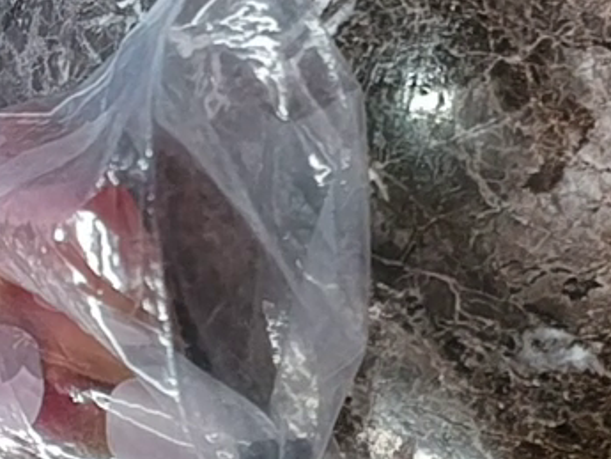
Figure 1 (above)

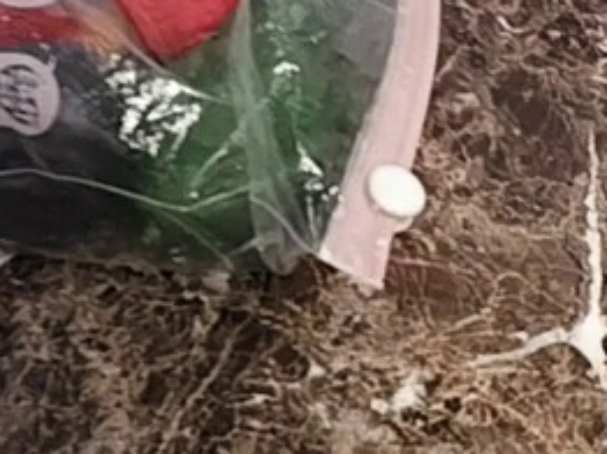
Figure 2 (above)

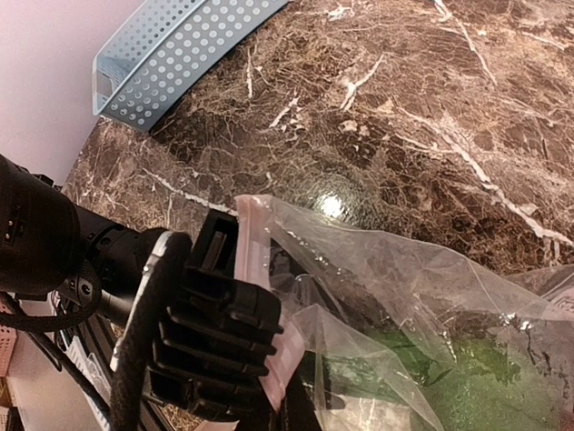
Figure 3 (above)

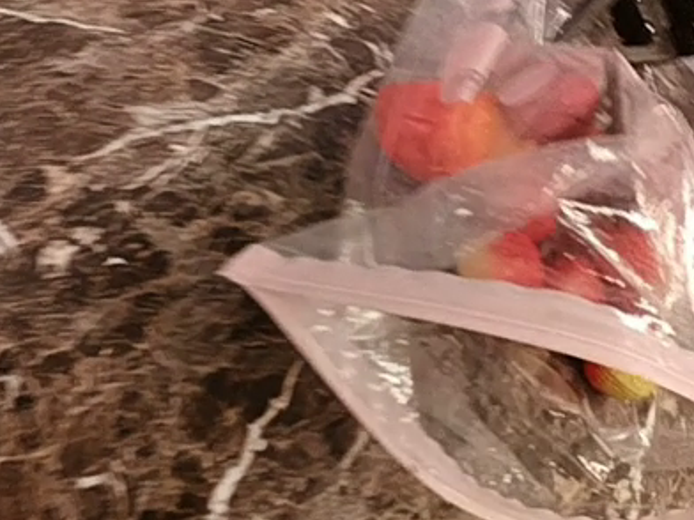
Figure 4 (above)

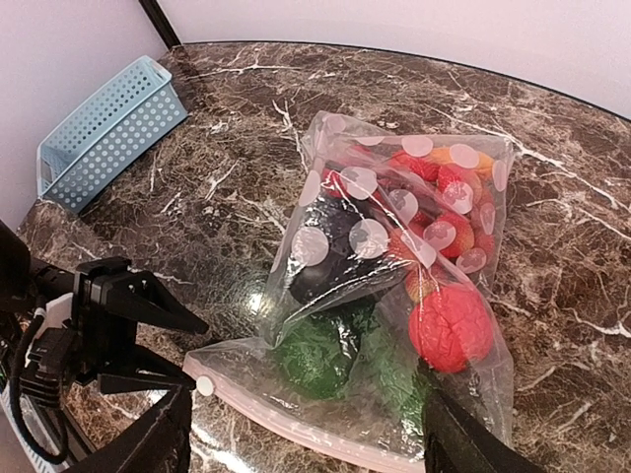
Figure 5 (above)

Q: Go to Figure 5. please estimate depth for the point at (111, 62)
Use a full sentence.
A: Measured from the camera, the point at (111, 62) is 674 millimetres away.
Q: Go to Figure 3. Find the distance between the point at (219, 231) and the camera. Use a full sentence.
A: Along the camera's viewing axis, the point at (219, 231) is 149 millimetres out.
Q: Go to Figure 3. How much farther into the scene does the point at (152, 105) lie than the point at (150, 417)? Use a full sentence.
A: The extra depth of the point at (152, 105) over the point at (150, 417) is 101 millimetres.
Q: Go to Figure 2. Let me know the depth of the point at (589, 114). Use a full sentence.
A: The camera is separated from the point at (589, 114) by 329 millimetres.
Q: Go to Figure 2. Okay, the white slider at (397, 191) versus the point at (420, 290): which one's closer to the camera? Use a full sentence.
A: Of the white slider at (397, 191) and the point at (420, 290), the shallower in depth is the white slider at (397, 191).
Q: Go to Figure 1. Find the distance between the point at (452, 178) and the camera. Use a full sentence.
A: Measured from the camera, the point at (452, 178) is 125 millimetres away.
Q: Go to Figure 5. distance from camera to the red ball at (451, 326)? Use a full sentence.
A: From where the picture was taken, the red ball at (451, 326) is about 203 millimetres away.
